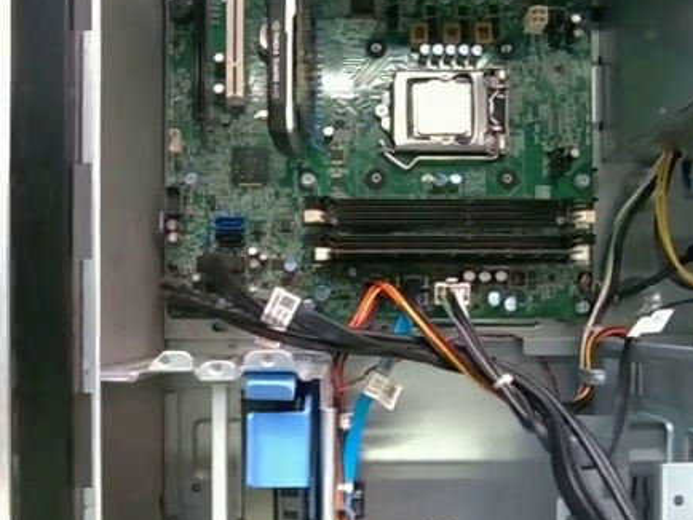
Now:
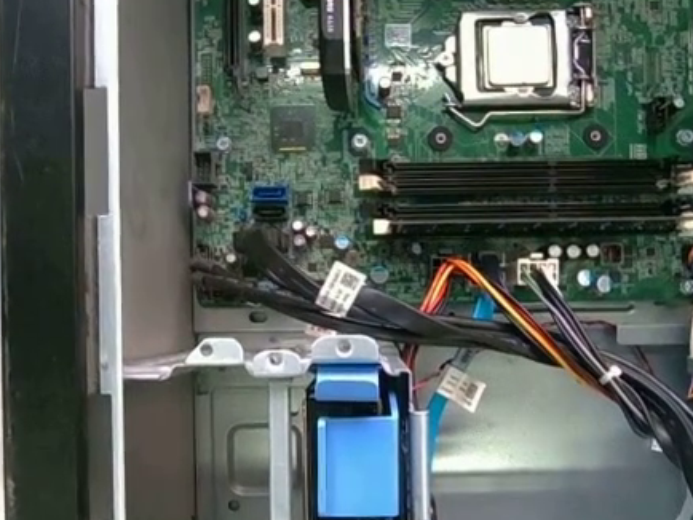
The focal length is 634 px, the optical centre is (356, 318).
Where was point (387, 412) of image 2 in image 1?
[301, 408]
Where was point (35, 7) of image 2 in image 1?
[39, 105]
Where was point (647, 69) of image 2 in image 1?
[552, 122]
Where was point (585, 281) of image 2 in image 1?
[494, 301]
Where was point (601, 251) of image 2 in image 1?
[508, 276]
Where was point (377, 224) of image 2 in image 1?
[319, 251]
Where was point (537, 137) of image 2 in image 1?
[457, 179]
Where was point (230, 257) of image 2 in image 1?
[195, 276]
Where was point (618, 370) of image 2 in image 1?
[510, 377]
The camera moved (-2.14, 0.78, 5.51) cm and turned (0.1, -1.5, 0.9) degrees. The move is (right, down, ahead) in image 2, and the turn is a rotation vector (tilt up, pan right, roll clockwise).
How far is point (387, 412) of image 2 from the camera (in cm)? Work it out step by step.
In image 1: (301, 408)
Lens distortion: small
Without the rotation = (301, 408) rotated by (-0.1, 1.5, -0.9) degrees = (319, 410)
Disparity in x = 319 - 387 = -68 px
Pixels from centre = 319 - 356 = -37 px
Depth = (focal length * move right - pixels from centre * move ahead) / disparity = (634 * (-2.14) - (-37) * 5.51) / (-68) = (-1356.76 - (-203.87)) / (-68) = -1152.89 / (-68) = 17.0 cm
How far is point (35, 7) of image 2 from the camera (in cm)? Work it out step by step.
In image 1: (39, 105)
Lens distortion: small
Without the rotation = (39, 105) rotated by (-0.1, 1.5, -0.9) degrees = (56, 114)
Disparity in y = 114 - 7 = 107 px
Pixels from centre = 114 - 318 = -204 px
Depth = (focal length * move down - pixels from centre * move ahead) / disparity = (634 * 0.78 - (-204) * 5.51) / 107 = (494.52 - (-1124.04)) / 107 = 1618.56 / 107 = 15.1 cm
